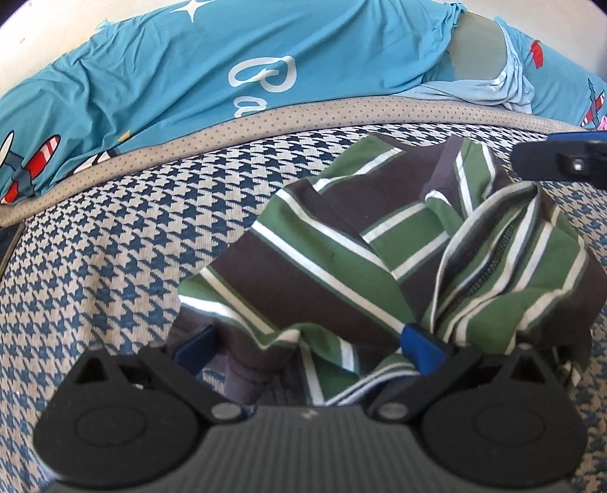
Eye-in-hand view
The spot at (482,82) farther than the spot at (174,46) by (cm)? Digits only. 7.9
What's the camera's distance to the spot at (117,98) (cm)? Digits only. 22.8
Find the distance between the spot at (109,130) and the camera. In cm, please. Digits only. 24.8
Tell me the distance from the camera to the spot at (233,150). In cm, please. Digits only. 26.9
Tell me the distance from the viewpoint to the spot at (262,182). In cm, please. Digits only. 23.2
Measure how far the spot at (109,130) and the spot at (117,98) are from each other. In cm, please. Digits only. 4.2
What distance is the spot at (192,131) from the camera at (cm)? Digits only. 26.8
